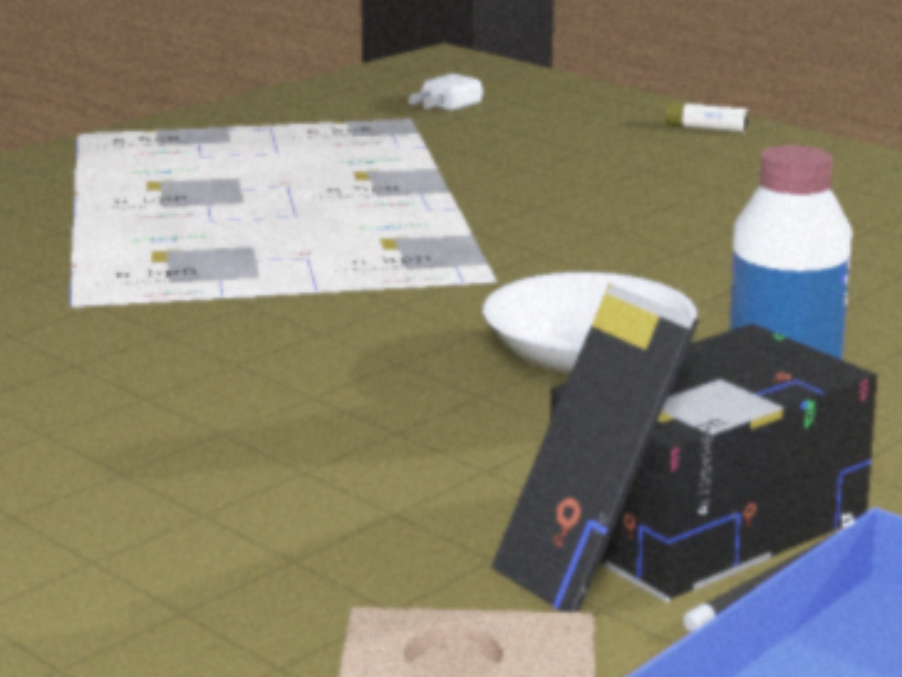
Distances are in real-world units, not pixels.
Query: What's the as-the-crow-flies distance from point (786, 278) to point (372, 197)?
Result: Roughly 34.4 centimeters
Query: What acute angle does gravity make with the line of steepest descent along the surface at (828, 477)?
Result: Roughly 0°
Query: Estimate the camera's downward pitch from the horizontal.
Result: Roughly 22°
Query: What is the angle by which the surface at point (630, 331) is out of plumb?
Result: Roughly 29°
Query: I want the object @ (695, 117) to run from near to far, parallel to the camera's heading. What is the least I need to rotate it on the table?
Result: Roughly 71°
